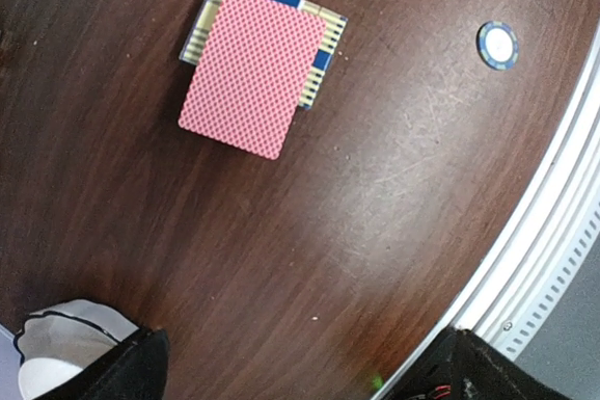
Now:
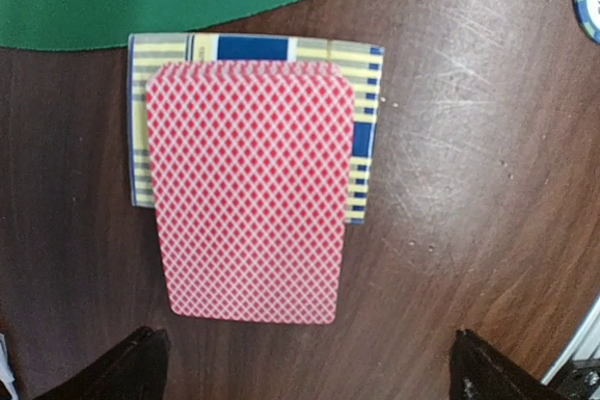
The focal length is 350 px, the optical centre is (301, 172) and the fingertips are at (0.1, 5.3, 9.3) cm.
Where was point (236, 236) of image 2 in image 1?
[237, 90]
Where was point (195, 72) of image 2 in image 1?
out of view
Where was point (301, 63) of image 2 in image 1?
[303, 12]
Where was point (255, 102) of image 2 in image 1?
[274, 23]
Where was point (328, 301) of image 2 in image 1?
[277, 141]
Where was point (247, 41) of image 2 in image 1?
out of view
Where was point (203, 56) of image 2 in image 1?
out of view
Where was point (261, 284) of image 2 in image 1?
[240, 123]
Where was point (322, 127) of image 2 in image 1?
[302, 45]
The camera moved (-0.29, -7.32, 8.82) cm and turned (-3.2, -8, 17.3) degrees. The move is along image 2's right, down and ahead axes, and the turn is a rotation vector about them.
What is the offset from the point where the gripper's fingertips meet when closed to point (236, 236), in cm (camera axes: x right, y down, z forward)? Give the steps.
Match in image 1: (237, 90)
Lens distortion: small
With the camera's turn undone = (237, 90) rotated by (3.2, 8, -17.3) degrees = (261, 87)
Shift in y = 87 − 236 = -149 px
Pixels from centre = 87 − 172 = -85 px
Depth = (focal length × move down − pixels from centre × move ahead) / shift = (350 × (-7.32) − (-85) × 8.82) / (-149) = (-2562 − (-749.7)) / (-149) = -1812.3 / (-149) = 12.2 cm
Right of the camera = (x − centre x) × depth / focal length = (236 − 301) × 12.2 / 350 = -2.3 cm
Down from the camera = (y − centre y) × depth / focal length = (236 − 172) × 12.2 / 350 = 2.2 cm
Offset = (right, down, depth) − fingertips = (-2.3, 2.2, 12.2) − (0.1, 5.3, 9.3) = (-2.4, -3.1, 2.9) cm
Between the fingers? no
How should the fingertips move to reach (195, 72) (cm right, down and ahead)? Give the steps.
Match in image 1: out of view, so can't triangulate
Depth ≈ 10.1 cm
Right of the camera ≈ -3.3 cm
Down from the camera ≈ -3.1 cm
Offset = (right, down, depth) − fingertips = (-3.3, -3.1, 10.1) − (0.1, 5.3, 9.3) = (-3.4, -8.4, 0.8) cm
Between the fingers? no
